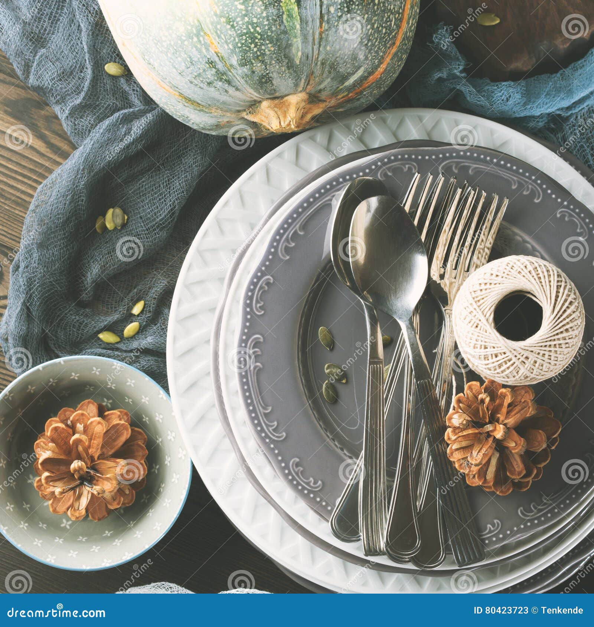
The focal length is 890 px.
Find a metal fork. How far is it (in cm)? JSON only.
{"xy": [446, 286], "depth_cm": 45.8}
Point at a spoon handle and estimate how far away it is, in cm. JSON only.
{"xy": [374, 446], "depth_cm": 45.1}
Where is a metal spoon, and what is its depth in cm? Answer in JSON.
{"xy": [374, 434], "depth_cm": 45.1}
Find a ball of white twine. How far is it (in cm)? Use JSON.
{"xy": [530, 349], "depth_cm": 41.0}
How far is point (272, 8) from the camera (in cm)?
41.8
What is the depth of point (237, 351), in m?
0.45
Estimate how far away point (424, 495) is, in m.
0.46
